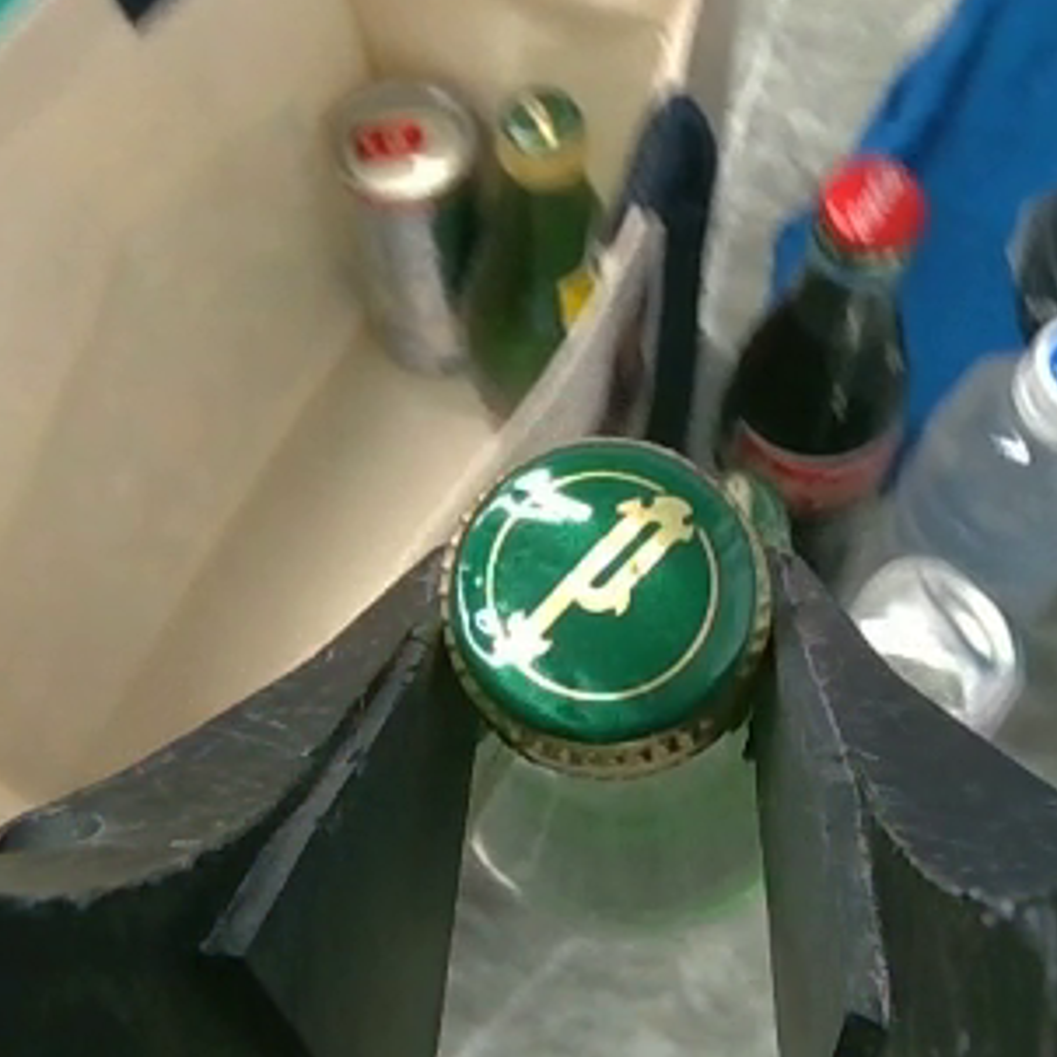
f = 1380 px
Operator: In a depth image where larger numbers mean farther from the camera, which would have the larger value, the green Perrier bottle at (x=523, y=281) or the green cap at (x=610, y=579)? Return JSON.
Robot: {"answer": "the green Perrier bottle"}
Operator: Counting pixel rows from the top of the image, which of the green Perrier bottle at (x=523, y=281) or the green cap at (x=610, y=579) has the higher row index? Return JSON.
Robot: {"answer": "the green cap"}
